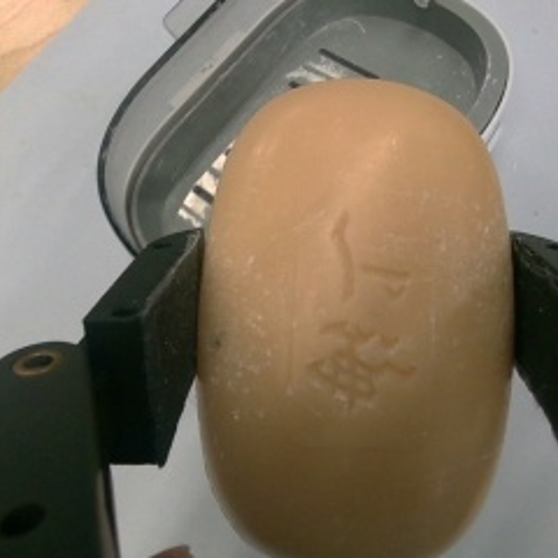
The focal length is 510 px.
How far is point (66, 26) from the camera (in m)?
0.214
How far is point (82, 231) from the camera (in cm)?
19.4
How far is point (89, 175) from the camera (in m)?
0.198
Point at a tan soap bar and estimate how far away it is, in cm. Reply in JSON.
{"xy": [356, 319], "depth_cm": 8.3}
